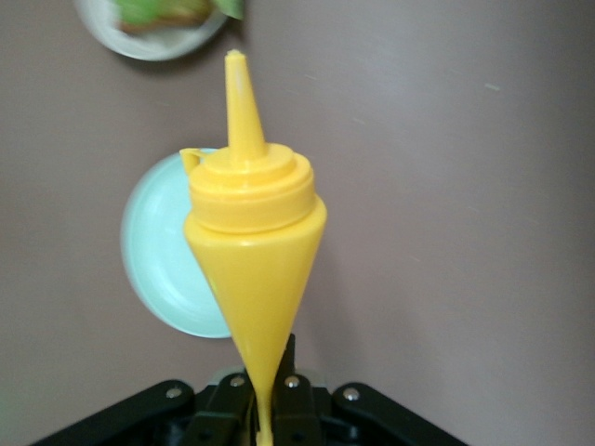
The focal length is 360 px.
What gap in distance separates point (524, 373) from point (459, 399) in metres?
0.064

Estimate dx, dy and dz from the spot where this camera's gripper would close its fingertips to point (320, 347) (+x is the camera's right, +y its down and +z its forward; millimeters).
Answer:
(32, 71, 215)

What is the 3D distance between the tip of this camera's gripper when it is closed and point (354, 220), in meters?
0.224

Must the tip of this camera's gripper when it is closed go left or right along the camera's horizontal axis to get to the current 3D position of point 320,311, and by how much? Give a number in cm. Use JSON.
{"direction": "right", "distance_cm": 3.2}

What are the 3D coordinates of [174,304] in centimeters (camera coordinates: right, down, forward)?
(-14.0, 8.9, 40.1)

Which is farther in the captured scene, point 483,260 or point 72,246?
point 72,246

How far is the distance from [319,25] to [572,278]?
1.129ft

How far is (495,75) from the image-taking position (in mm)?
332

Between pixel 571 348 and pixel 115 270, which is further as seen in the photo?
pixel 115 270

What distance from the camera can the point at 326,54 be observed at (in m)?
0.371

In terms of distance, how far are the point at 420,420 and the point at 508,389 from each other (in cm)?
30.6

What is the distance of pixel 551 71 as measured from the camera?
321 millimetres

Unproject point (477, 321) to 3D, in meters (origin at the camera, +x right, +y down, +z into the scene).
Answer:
(0.169, 0.092, 0.340)

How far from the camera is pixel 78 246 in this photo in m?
0.453

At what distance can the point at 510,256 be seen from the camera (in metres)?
0.332

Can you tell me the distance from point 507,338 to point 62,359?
0.523 m

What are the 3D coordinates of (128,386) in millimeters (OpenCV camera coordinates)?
(-211, 200, 439)

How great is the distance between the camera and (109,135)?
438mm

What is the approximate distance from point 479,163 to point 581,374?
8.30 inches

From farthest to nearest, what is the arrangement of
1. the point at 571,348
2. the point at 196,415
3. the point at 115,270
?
the point at 115,270 > the point at 571,348 > the point at 196,415

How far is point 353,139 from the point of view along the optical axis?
36.6 centimetres

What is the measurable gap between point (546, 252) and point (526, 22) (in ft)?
0.690

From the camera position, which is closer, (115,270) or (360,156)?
(360,156)

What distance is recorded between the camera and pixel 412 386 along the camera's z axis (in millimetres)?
356

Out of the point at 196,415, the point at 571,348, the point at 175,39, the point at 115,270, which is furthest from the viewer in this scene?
the point at 115,270

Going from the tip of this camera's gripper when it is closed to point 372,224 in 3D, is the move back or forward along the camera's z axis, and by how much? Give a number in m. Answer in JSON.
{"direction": "forward", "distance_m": 0.200}

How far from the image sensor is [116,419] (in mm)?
98
